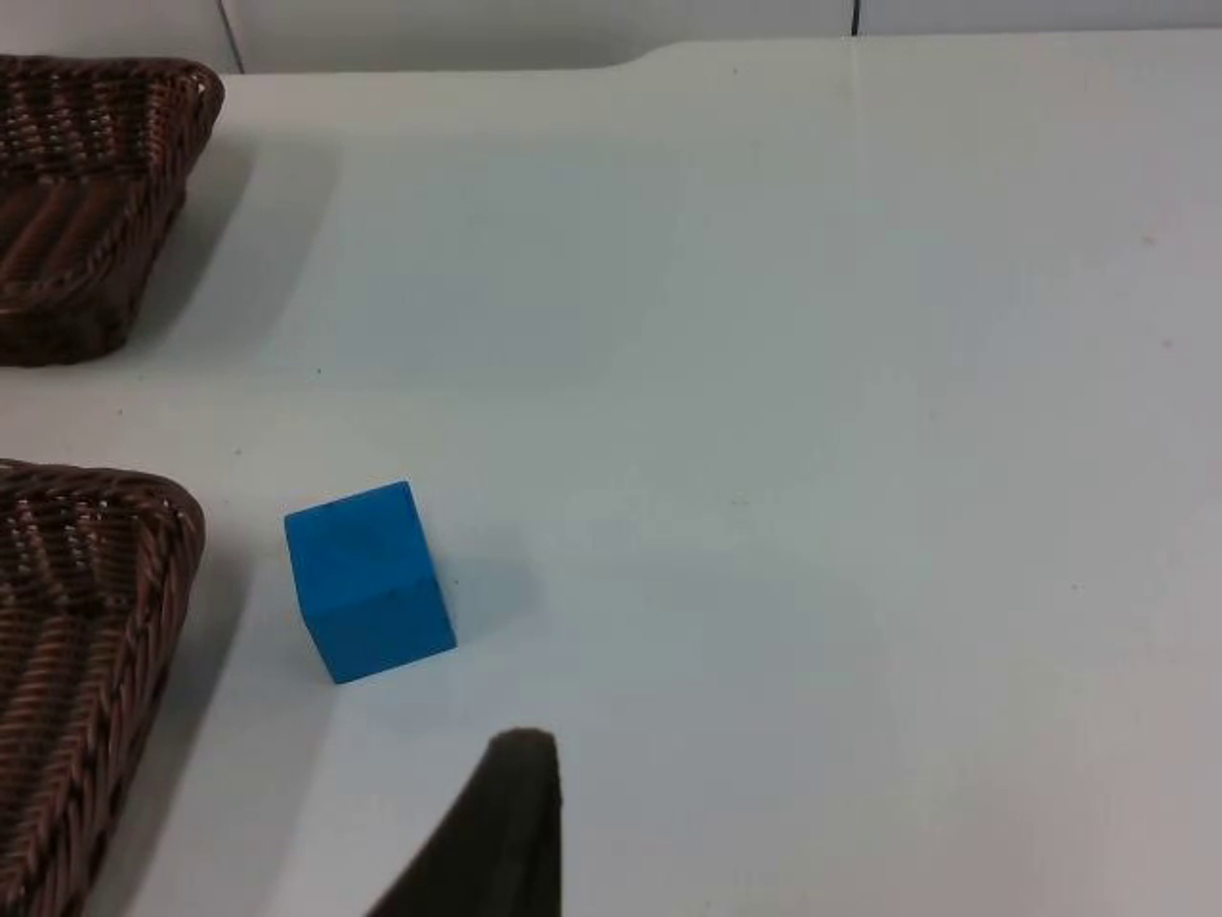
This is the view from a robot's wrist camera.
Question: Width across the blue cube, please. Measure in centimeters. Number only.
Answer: 4.8

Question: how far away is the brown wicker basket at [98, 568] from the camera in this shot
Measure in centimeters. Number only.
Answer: 45.0

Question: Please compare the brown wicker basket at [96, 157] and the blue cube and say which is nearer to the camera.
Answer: blue cube

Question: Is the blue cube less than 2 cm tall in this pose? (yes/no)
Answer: No

